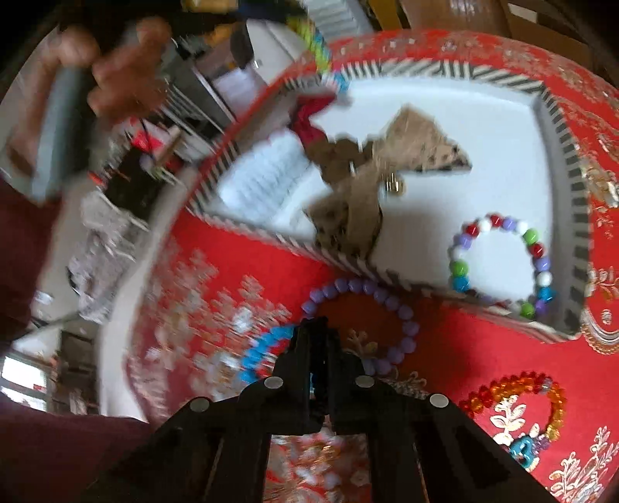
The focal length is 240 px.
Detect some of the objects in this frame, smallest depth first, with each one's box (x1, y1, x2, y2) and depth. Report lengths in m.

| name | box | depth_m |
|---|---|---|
| brown fabric bow | [306, 107, 471, 258] | 0.135 |
| dark red fabric bow | [289, 94, 336, 147] | 0.220 |

